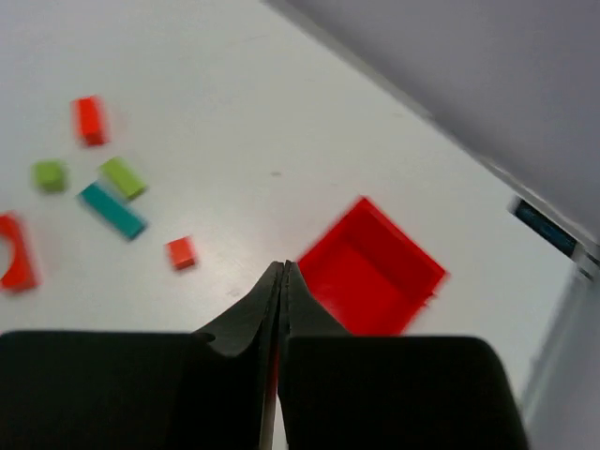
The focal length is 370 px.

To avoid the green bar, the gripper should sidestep right.
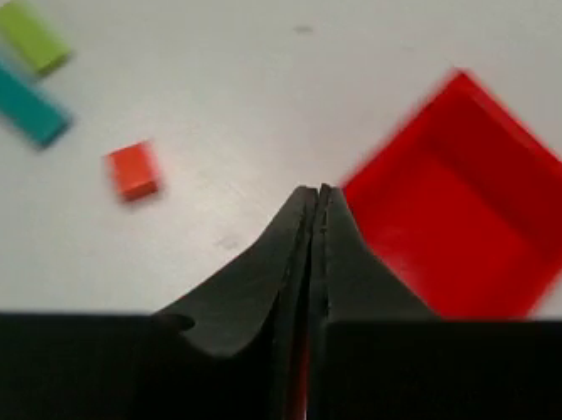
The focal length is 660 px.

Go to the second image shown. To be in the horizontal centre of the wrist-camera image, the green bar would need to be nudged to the right.
